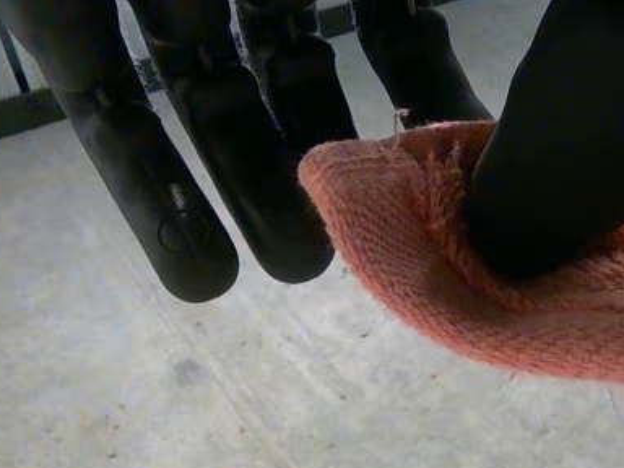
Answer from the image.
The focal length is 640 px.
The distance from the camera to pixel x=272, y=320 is 95 centimetres.
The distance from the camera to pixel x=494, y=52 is 153 centimetres.
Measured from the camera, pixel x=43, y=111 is 132 centimetres away.
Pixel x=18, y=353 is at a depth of 92 centimetres.
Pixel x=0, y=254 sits 107 centimetres from the camera.
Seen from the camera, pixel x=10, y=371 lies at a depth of 90 centimetres.
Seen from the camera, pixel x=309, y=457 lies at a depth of 78 centimetres.
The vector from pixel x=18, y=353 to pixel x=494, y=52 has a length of 121 centimetres.
